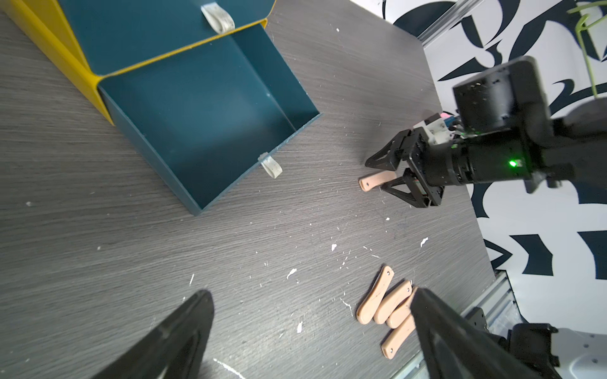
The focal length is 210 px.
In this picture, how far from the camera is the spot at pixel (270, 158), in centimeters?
approx. 25.3 cm
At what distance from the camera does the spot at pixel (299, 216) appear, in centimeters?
approx. 30.0 cm
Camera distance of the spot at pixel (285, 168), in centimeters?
approx. 30.6 cm
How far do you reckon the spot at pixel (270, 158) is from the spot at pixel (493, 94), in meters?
approx. 0.244 m
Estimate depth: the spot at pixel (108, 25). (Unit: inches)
approx. 5.0 in
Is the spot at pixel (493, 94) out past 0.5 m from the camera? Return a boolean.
false
